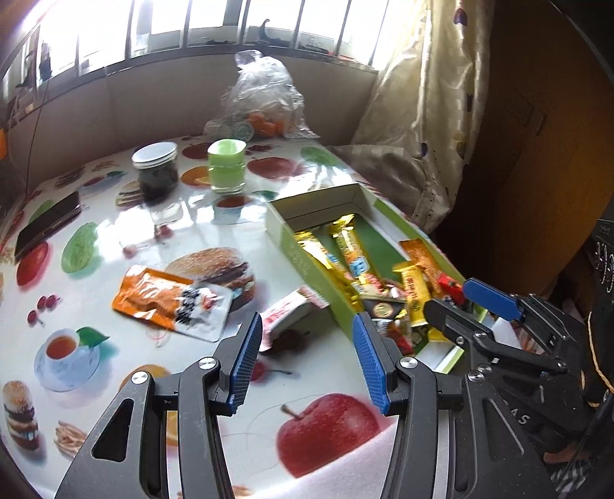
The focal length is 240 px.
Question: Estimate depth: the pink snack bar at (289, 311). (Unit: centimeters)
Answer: 18.7 cm

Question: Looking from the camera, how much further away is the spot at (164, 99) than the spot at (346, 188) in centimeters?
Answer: 6.9 cm

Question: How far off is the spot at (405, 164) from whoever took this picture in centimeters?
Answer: 59.0 cm

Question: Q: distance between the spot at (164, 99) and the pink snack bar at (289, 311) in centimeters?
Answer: 54.8 cm

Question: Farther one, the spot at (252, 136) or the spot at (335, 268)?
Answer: The spot at (252, 136)

